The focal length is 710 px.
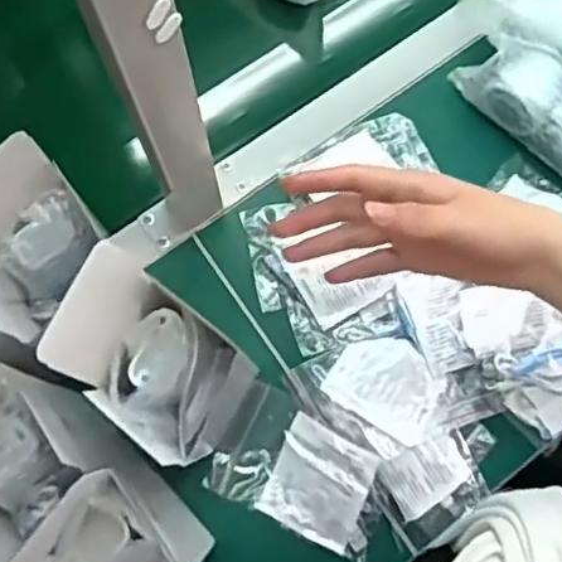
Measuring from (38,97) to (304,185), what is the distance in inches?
22.28

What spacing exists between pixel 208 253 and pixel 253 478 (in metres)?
0.180

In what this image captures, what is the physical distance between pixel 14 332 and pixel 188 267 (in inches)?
8.27

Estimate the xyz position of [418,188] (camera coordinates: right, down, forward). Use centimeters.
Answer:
(7.3, -5.1, 38.5)

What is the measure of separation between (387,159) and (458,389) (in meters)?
0.196

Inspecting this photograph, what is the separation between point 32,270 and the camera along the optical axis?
1.503ft

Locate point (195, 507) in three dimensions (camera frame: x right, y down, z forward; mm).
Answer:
(-67, 166, 582)

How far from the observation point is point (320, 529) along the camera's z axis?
57.4 cm

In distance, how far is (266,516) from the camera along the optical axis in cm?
58.3

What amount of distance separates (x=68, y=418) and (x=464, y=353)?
30.6 centimetres

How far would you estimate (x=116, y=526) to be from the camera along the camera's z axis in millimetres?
412

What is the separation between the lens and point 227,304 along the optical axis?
615 millimetres

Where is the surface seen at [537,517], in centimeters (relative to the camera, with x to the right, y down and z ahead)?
(15.3, 13.7, 47.6)

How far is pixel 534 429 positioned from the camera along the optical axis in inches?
23.21

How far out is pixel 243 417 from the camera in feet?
1.924

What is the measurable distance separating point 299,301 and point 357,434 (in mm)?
110

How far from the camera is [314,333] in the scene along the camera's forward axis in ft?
1.964

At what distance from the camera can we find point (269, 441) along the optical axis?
58.7 cm
